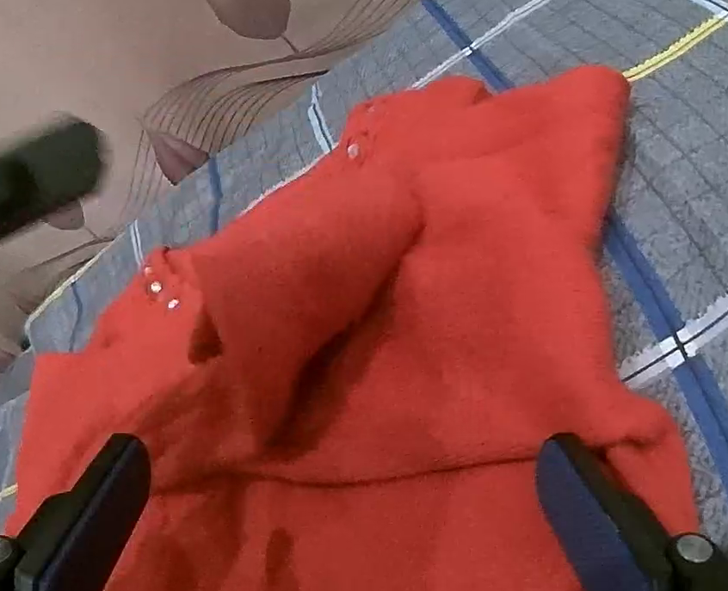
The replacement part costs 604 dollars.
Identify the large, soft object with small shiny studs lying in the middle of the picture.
It is a red knit garment, folded and rumpled.
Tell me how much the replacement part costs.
The replacement part costs 604 dollars.
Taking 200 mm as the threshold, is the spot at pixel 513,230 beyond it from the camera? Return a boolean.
false
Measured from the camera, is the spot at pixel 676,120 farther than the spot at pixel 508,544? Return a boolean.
true
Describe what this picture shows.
A rumpled red garment with small shiny studs lies on a grey fabric surface with blue, white and yellow stripes, with two dark gripper jaws at the bottom edges.
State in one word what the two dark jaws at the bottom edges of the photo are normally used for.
Gripping
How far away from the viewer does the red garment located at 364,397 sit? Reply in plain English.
The camera is separated from the red garment located at 364,397 by 157 mm.
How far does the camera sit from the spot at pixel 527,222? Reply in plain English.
Along the camera's viewing axis, the spot at pixel 527,222 is 147 mm out.
